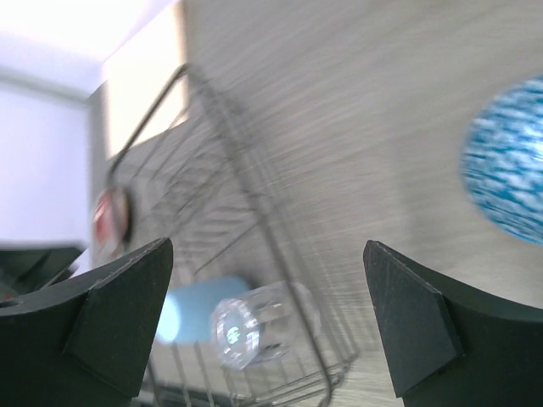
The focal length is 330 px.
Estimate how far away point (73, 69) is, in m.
0.820
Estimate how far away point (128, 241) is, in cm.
69.3
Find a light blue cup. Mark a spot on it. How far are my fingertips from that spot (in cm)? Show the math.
Where the fingertips would meet: pixel (266, 243), depth ~ 14.9 cm
Light blue cup: pixel (189, 305), depth ~ 36.4 cm
Ahead = object depth - fingertip depth = 36.4 - 14.9 = 21.5 cm
Right of the fingertips ~ -8.9 cm
Down from the fingertips ~ 9.5 cm
Distance = sqrt(ahead**2 + right**2 + down**2) = sqrt(21.5**2 + (-8.9)**2 + 9.5**2) = 25.1 cm
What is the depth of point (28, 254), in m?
0.343
